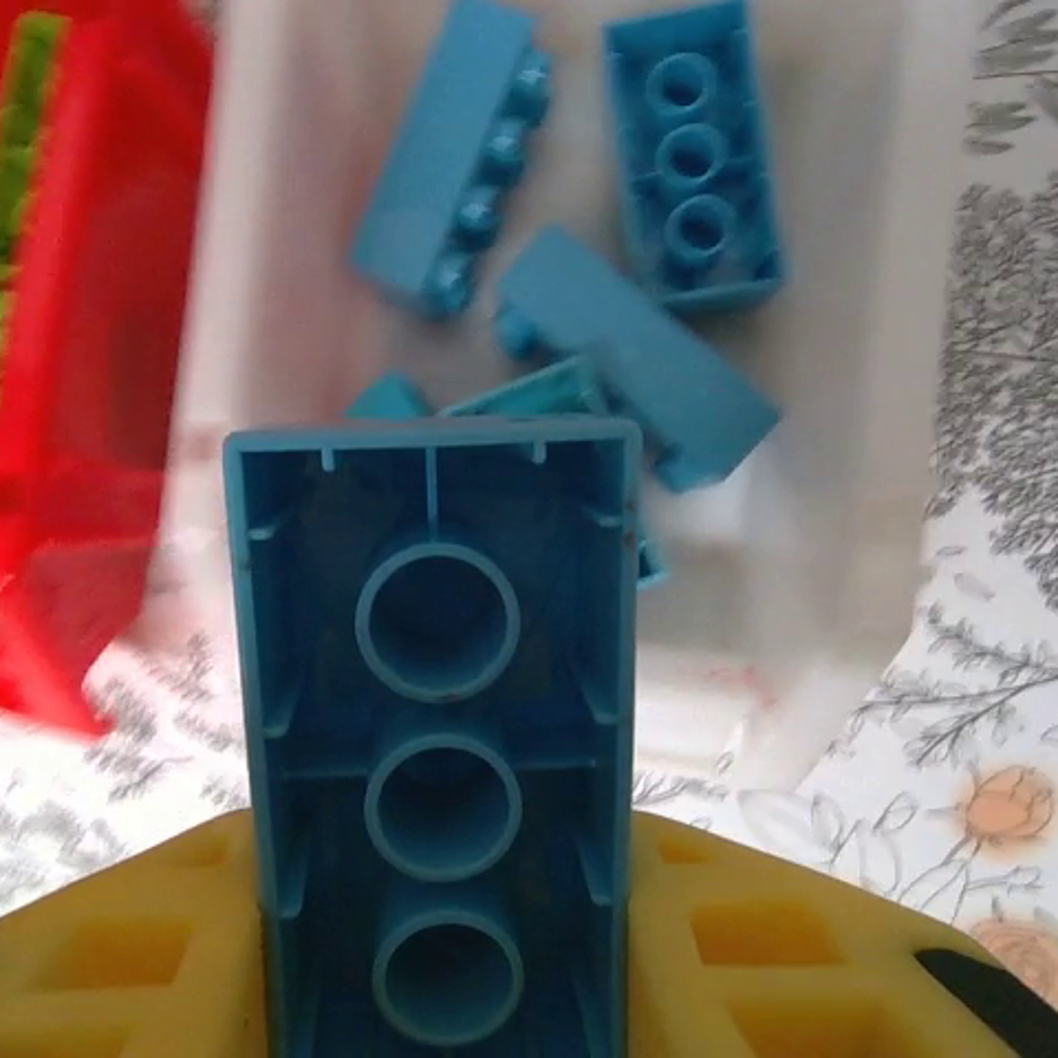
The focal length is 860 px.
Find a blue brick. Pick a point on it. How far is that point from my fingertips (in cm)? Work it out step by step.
Where the fingertips would meet: pixel (442, 856), depth ≈ 9.3 cm
Blue brick: pixel (682, 71), depth ≈ 18.6 cm
Forward = object depth - fingertip depth = 18.6 - 9.3 = 9.3 cm
Right of the fingertips ≈ 5.3 cm
Down from the fingertips ≈ -13.5 cm
Straight-line distance = √(forward² + right² + down²) = √(9.3² + 5.3² + (-13.5)²) = 17.2 cm
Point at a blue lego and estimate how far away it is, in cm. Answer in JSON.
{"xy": [437, 567], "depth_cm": 8.4}
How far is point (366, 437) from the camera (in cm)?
7.2
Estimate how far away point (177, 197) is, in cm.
18.5
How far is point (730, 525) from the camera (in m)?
0.208
